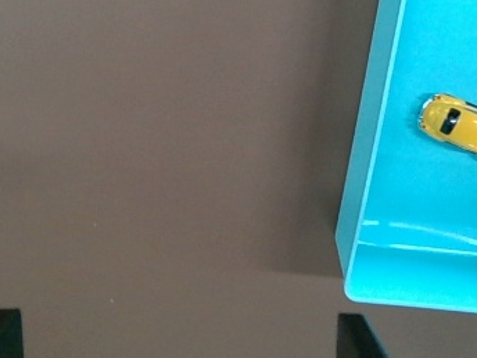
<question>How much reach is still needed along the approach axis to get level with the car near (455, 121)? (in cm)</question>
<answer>37.0cm.</answer>
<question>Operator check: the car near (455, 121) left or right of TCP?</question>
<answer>Right.</answer>
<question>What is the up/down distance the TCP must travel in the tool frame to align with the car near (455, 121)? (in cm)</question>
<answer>Up: 2.5cm.</answer>
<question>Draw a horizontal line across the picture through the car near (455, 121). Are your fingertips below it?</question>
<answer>Yes.</answer>
